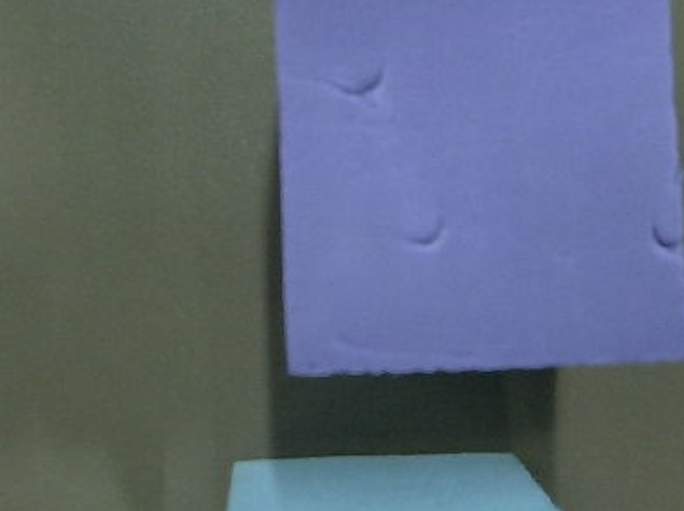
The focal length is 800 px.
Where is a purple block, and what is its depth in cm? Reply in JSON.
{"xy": [484, 181], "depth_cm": 12.1}
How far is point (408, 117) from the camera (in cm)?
12.1
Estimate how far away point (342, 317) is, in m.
0.119
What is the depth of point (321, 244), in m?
0.120
